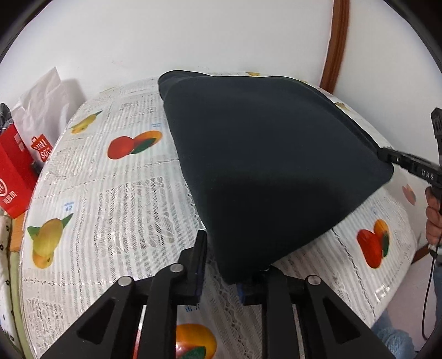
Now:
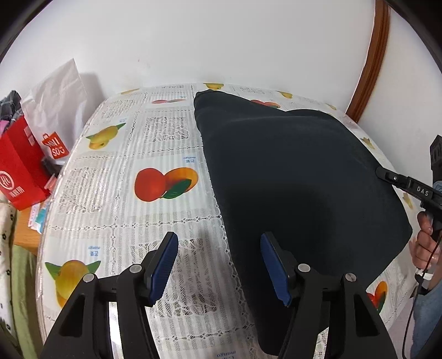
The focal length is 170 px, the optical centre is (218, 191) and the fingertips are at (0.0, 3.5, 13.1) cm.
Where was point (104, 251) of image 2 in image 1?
[77, 204]
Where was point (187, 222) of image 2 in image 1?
[149, 166]
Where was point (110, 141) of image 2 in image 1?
[89, 125]
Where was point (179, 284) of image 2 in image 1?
[137, 218]
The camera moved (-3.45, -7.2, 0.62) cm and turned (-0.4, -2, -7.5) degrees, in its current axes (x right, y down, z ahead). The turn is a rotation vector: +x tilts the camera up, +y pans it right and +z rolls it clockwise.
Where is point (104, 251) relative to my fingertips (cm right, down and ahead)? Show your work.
Match in image 1: (77, 204)
Lens distortion: too large to triangulate
Depth ≈ 14.3 cm
Right of the camera ≈ -12.2 cm
Down from the camera ≈ 6.4 cm
From the fingertips = (right, down, depth) − fingertips = (-12.2, 6.4, 14.3) − (0.0, 3.5, 13.1) = (-12.2, 2.9, 1.2) cm
Would the fingertips close on that exact spot? no
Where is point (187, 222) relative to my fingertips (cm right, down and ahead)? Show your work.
Match in image 1: (149, 166)
Lens distortion: small
Without the rotation = (149, 166) rotated by (0.4, 2, 7.5) degrees = (160, 157)
Parallax in y = 157 − 222 = -65 px
Pixels from centre = 157 − 191 = -34 px
Depth = (focal length × move down − pixels from centre × move ahead) ÷ parallax = (170 × (-7.2) − (-34) × 0.62) ÷ (-65) = (-1224 − (-21.08)) ÷ (-65) = -1202.92 ÷ (-65) = 18.5 cm
Right of the camera = (x − centre x) × depth ÷ focal length = (187 − 218) × 18.5 ÷ 170 = -3.4 cm
Down from the camera = (y − centre y) × depth ÷ focal length = (222 − 191) × 18.5 ÷ 170 = 3.4 cm
From the fingertips = (right, down, depth) − fingertips = (-3.4, 3.4, 18.5) − (0.0, 3.5, 13.1) = (-3.4, -0.1, 5.4) cm
Would the fingertips close on that exact spot? no
